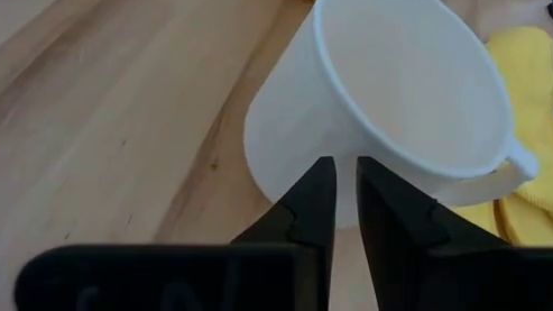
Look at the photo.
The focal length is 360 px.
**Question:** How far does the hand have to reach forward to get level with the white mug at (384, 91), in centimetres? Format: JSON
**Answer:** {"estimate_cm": 7.0}

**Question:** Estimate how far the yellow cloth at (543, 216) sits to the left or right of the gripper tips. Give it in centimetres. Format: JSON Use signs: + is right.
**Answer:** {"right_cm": 14.5}

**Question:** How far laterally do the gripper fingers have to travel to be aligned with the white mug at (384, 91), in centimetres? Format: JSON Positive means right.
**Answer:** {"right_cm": 2.2}

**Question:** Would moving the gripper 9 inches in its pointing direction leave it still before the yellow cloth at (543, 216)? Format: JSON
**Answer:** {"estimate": false}

